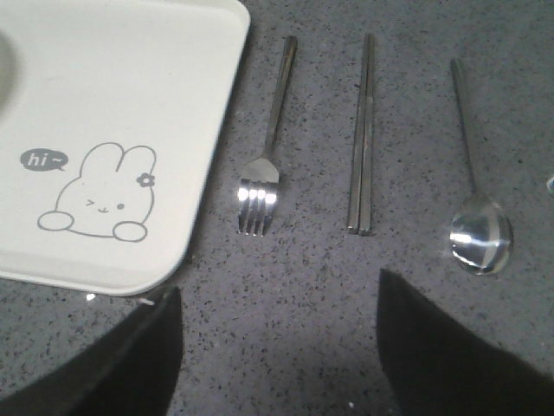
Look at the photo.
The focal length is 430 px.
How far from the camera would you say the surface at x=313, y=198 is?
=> 11.0in.
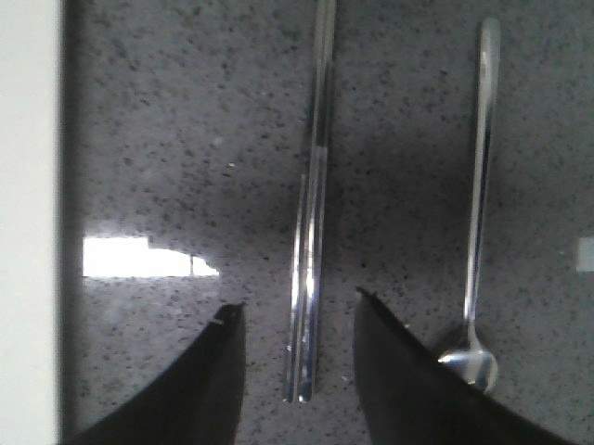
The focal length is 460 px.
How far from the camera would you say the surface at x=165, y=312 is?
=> 7.8in.
